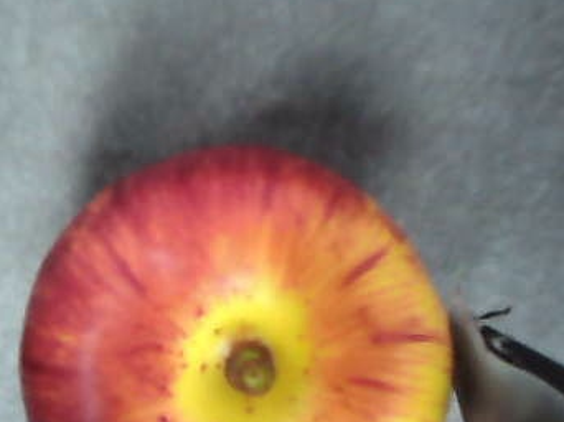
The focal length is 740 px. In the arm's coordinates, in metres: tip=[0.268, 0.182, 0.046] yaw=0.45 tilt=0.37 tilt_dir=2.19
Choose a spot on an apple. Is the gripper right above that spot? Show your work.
Apple: at (241, 361)
Where the gripper would land: (195, 330)
Offset right in the picture ~ 0.008 m
Offset up in the picture ~ 0.001 m
Picture right, in the arm's axes = (cos(yaw), sin(yaw)) = (cos(0.45), sin(0.45)) = (0.900, 0.435)
Picture up, in the arm's axes = (-sin(yaw), cos(yaw)) = (-0.435, 0.900)
Move = offset right * picture right + offset up * picture up = 0.008 * (0.900, 0.435) + 0.001 * (-0.435, 0.900) = (0.007, 0.004) m
Goal = tip + move = (0.268, 0.182) + (0.007, 0.004) = (0.275, 0.186) m
Length of the move = sqrt(0.007**2 + 0.004**2) = 0.008 m
Lined up (within 0.02 m)? 0.008 < 0.02, so yes
